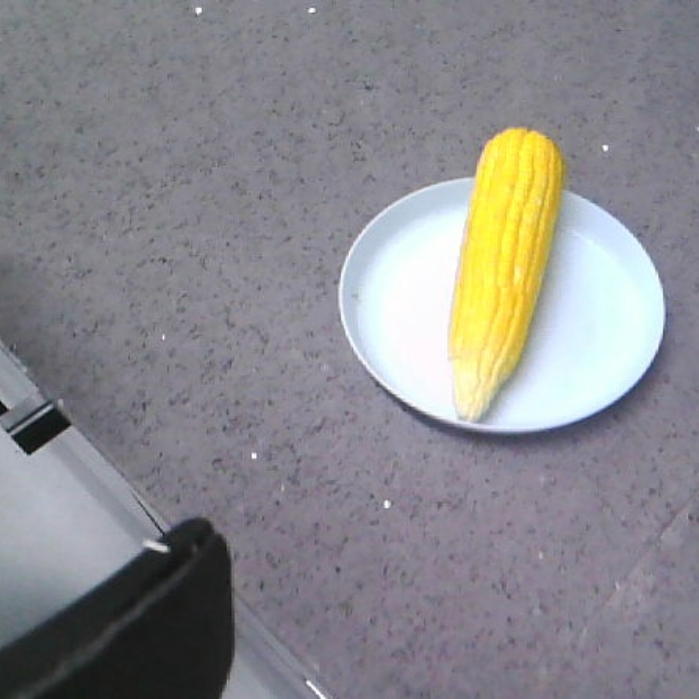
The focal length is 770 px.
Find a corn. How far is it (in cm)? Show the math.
Location: (515, 204)
Endpoints: (459, 267), (540, 284)
Size in pixels = √((540 − 459)² + (284 − 267)²) = 83 px
Physical size ≈ 4.5 cm
Depth = focal length × physical size ÷ size in pixels = 770 × 4.5 ÷ 83 = 41.7 cm
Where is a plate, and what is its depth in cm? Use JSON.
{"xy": [595, 336], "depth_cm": 44.1}
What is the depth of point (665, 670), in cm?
34.5
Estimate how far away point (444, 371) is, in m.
0.422
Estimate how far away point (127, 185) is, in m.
0.492
